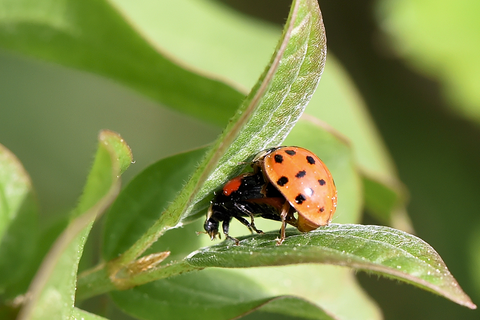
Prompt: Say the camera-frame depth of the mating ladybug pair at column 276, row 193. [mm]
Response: Somewhere near 62 millimeters.

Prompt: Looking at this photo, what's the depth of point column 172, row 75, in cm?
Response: It's about 7.7 centimeters away.

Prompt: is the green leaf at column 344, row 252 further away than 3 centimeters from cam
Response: Yes.

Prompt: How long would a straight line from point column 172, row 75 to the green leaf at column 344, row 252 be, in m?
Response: About 0.035 meters.

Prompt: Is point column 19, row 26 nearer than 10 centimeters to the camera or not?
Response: Yes.

